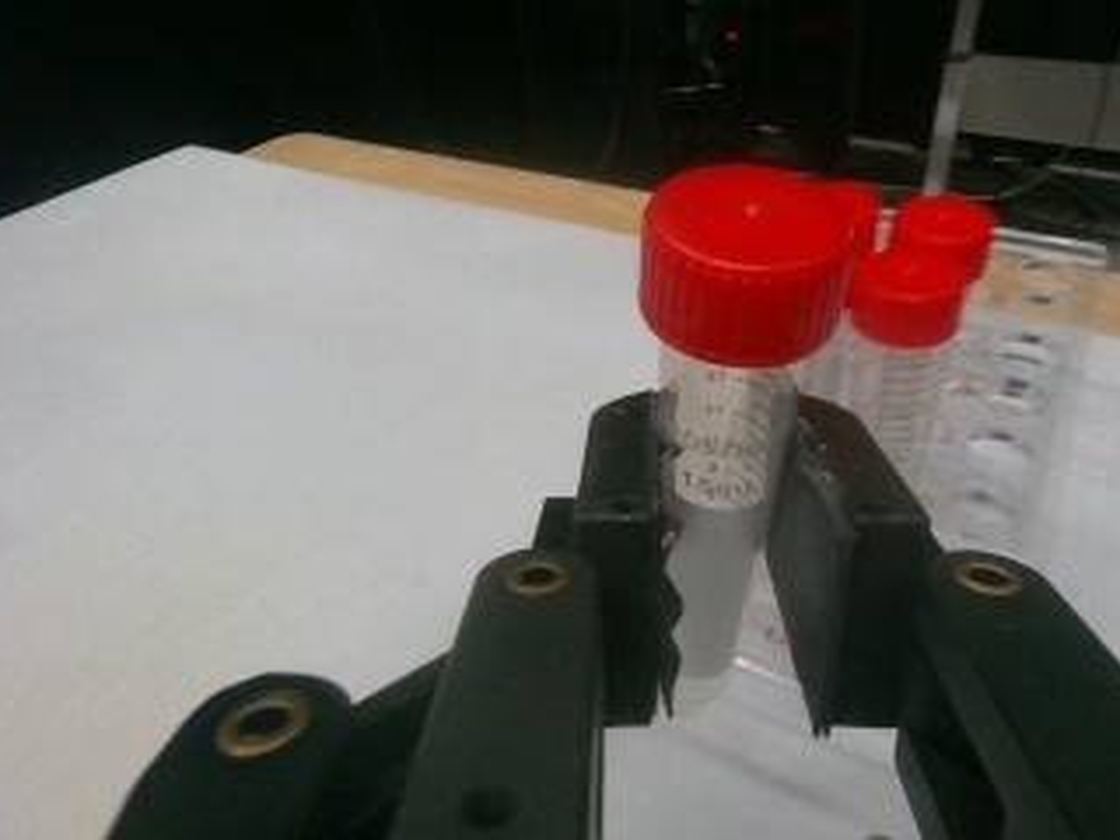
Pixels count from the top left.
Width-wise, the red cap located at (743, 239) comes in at 16 millimeters.
